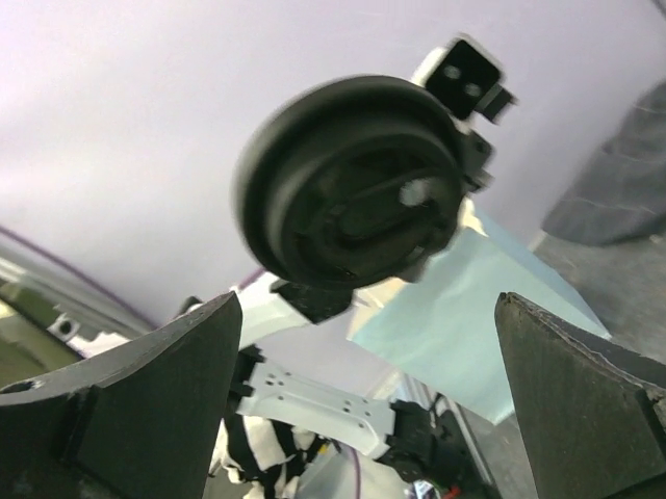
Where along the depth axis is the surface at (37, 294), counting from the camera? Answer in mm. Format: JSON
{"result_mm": 834}

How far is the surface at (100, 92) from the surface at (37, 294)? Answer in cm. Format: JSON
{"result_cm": 37.7}

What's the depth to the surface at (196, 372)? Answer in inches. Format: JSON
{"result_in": 4.5}

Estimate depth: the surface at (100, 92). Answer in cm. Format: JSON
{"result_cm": 72.4}

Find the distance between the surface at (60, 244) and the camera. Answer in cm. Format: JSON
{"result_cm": 81.7}

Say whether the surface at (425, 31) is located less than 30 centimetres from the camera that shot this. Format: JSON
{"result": false}

